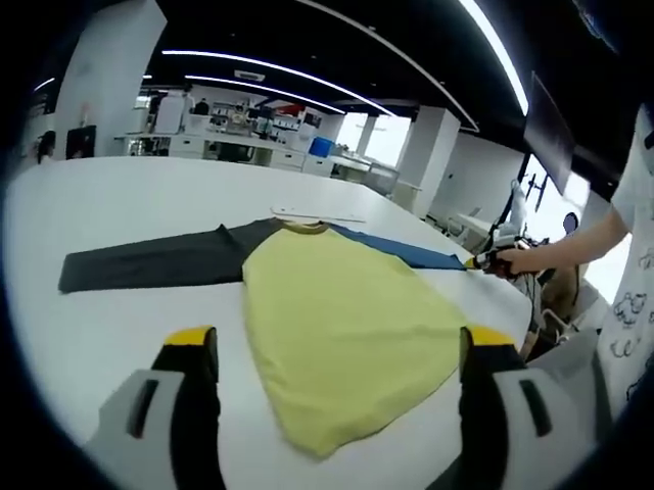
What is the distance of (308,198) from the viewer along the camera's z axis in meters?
0.726

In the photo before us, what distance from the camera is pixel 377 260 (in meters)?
0.458

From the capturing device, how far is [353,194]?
1014 millimetres

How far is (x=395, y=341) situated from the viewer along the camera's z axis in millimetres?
261

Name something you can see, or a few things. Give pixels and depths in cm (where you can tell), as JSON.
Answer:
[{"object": "dark grey sleeve", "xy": [154, 260], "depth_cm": 23.2}, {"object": "broad white bench", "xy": [122, 327]}, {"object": "thin pale strip", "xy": [317, 215], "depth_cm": 59.6}]

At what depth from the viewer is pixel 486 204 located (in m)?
4.063

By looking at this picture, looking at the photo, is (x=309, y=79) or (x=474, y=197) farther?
(x=309, y=79)

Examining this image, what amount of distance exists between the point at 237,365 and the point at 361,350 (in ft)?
0.467

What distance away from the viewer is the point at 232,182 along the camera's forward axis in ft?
2.145

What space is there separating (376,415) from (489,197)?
209.18 inches

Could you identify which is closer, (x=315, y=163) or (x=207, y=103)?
(x=315, y=163)

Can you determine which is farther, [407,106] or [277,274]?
[407,106]

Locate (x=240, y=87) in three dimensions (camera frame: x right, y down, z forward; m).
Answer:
(-2.965, -4.707, 4.935)

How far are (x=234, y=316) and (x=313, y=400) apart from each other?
12.9 cm

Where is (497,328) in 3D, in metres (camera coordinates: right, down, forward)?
(0.352, 0.194, 0.345)

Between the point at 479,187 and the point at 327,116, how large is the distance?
198.48 inches

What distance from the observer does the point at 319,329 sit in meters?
0.246

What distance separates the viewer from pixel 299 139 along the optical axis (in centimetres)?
243.4
